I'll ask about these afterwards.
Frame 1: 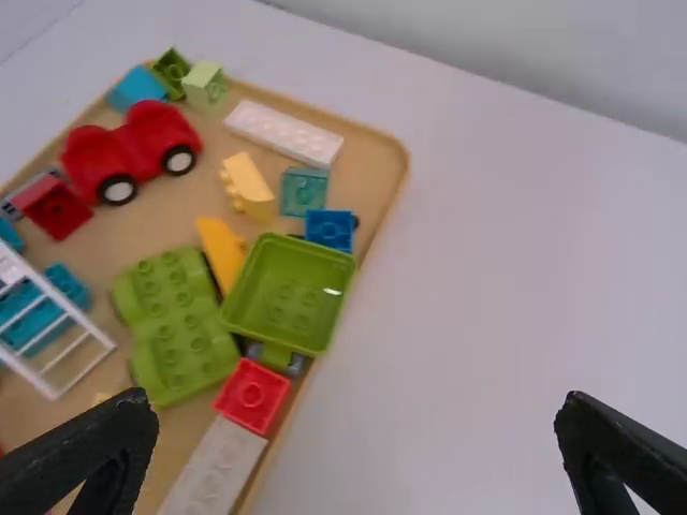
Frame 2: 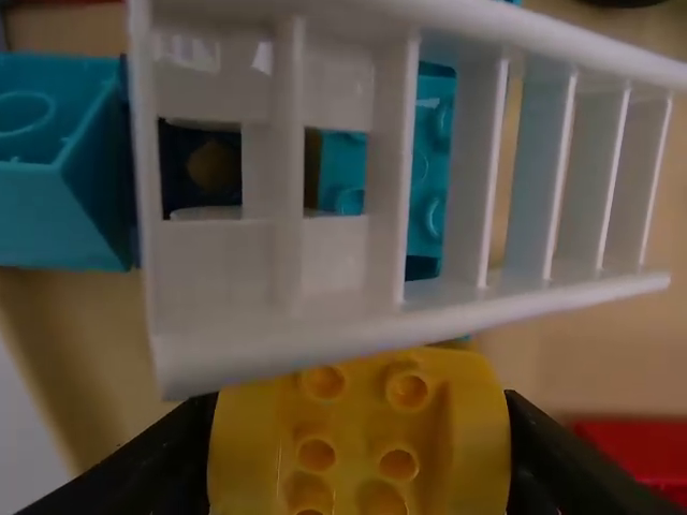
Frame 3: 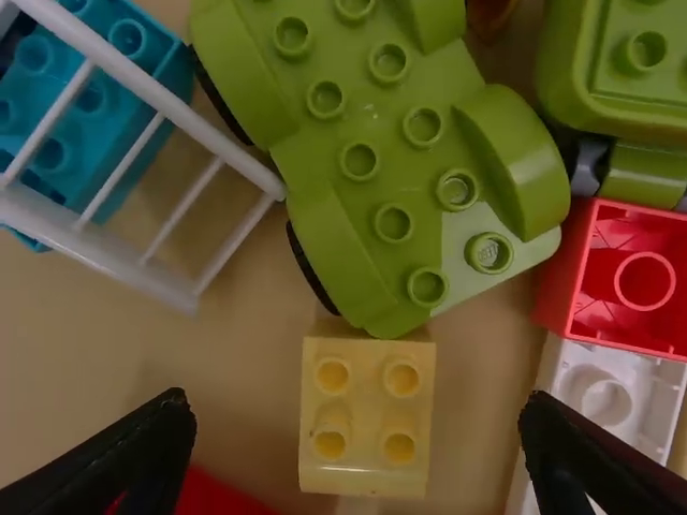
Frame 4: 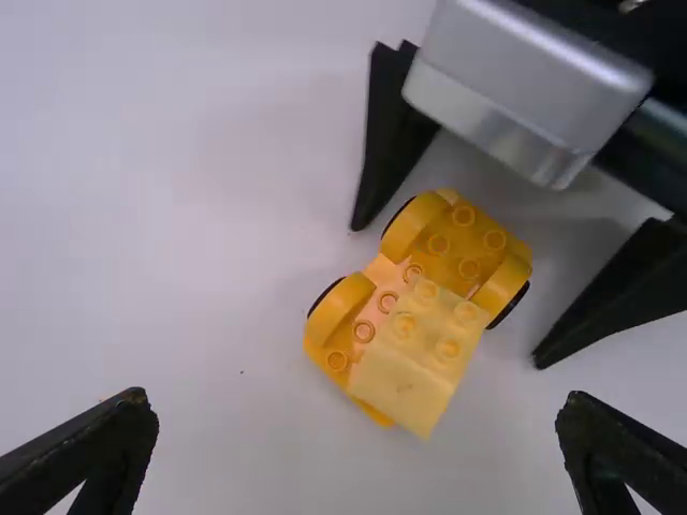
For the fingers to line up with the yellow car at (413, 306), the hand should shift 2.3 cm to the right.
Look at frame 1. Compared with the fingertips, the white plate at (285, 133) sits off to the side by 5.6 cm to the left.
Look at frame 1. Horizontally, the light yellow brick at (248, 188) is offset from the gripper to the left.
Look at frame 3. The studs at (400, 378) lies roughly 1.5 cm from the fingertips.
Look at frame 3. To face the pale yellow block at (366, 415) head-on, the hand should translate 0.3 cm to the right and 0.7 cm down.
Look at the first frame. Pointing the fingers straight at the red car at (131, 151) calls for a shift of 16.8 cm to the left and 0.9 cm up.
